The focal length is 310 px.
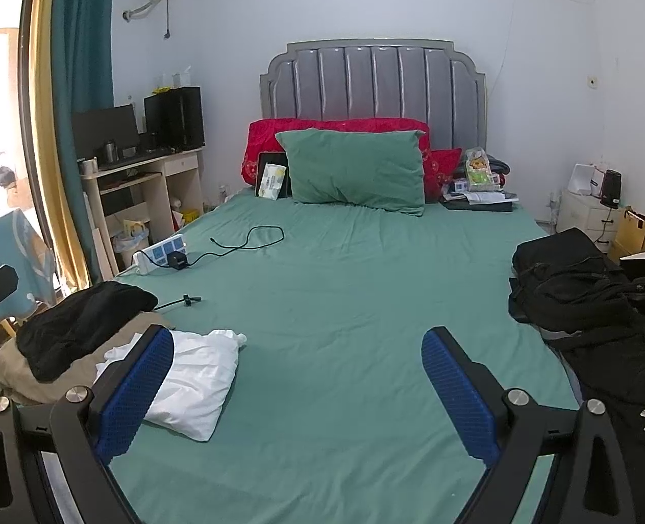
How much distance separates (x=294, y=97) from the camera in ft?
5.947

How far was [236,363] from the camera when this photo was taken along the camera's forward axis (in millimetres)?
509

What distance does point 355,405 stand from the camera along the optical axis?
45.8 centimetres

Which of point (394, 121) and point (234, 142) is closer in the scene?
point (394, 121)

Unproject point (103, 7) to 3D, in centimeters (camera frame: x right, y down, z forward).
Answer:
(-139.8, -164.9, 114.6)

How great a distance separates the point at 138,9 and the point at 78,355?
255.0 centimetres

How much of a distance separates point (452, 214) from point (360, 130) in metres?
0.626

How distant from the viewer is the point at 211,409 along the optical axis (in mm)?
413

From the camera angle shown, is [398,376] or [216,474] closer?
[216,474]

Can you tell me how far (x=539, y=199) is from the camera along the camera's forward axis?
183.5 cm

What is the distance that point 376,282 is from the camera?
798 mm

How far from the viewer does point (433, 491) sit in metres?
0.306

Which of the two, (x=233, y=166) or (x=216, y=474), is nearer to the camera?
(x=216, y=474)

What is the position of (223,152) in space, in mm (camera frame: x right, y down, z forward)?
(-700, -782, 2072)

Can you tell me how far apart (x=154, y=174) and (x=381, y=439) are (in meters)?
1.911

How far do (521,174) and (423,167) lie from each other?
109.3 cm

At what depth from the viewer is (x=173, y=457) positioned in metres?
0.350

